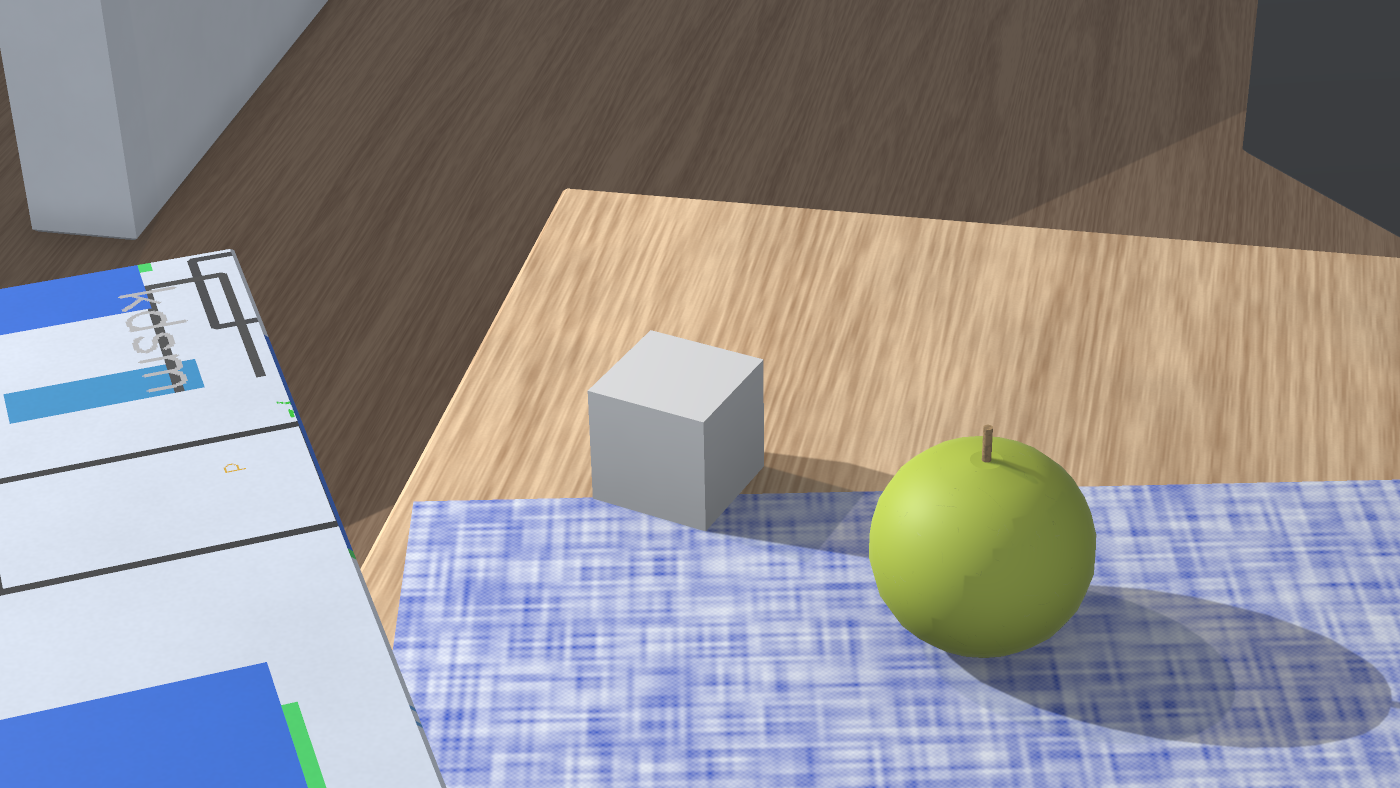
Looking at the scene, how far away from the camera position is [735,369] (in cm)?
75.1

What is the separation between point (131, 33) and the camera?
2.21 m

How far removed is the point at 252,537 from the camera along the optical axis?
0.38 metres

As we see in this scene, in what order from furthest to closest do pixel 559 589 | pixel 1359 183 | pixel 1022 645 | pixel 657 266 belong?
pixel 657 266
pixel 559 589
pixel 1022 645
pixel 1359 183

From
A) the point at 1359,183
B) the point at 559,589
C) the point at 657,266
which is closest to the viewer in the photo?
the point at 1359,183

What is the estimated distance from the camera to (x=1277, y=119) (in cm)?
64.6

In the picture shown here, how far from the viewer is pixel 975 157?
2378mm

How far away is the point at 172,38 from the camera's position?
2302mm

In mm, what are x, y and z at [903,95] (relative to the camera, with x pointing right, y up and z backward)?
(195, 286, -2489)

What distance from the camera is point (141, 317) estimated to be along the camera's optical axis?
1.425 ft

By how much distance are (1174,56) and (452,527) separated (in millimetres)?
1916

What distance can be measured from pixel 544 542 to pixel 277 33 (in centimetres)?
189.4

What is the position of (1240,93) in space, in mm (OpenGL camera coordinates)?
(517, 287, -2480)

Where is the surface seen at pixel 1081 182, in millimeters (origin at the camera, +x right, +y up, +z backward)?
(343, 190, -2333)

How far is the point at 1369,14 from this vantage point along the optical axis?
0.61m

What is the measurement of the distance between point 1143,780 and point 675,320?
0.853 feet

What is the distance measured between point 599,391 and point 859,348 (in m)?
0.12

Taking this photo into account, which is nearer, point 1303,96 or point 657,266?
point 1303,96

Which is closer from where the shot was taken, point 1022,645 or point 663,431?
point 1022,645

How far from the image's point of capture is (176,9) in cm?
230.5

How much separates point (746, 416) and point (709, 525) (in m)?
0.03

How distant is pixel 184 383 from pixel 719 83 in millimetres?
2126
